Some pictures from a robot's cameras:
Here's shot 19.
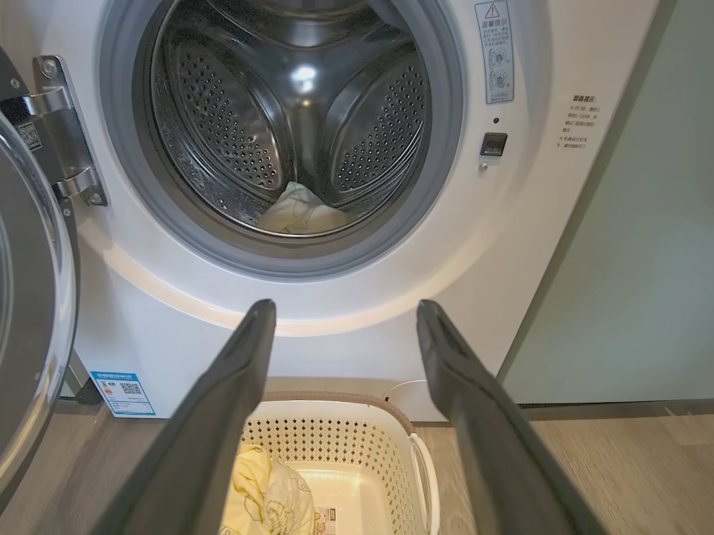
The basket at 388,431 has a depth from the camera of 19.5 inches.
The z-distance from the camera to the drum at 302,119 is 15.6 inches.
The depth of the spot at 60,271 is 9.0 inches.
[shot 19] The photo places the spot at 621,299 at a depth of 17.9 inches.
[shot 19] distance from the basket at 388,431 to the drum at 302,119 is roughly 16.2 inches
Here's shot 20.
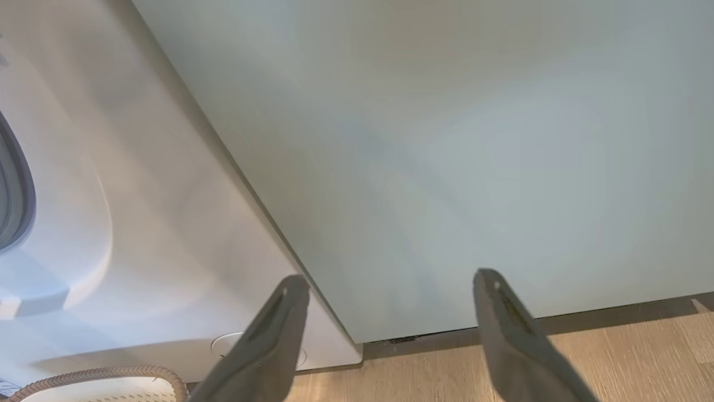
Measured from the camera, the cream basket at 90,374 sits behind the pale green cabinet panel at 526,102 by 9.0 inches.
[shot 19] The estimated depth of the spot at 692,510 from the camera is 21.4 inches.
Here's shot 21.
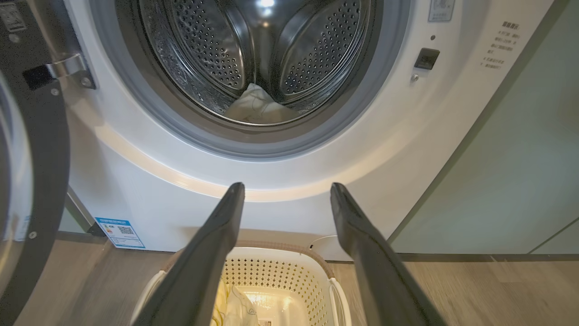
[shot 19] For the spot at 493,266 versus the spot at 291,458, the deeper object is the spot at 291,458.
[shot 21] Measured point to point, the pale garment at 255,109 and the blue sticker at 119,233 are 15.2 inches apart.
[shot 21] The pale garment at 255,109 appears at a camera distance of 18.2 inches.
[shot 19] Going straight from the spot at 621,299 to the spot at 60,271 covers 22.7 inches.
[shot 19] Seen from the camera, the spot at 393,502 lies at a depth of 19.6 inches.
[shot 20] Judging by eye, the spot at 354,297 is 15.3 inches from the camera.
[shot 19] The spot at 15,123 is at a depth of 10.1 inches.
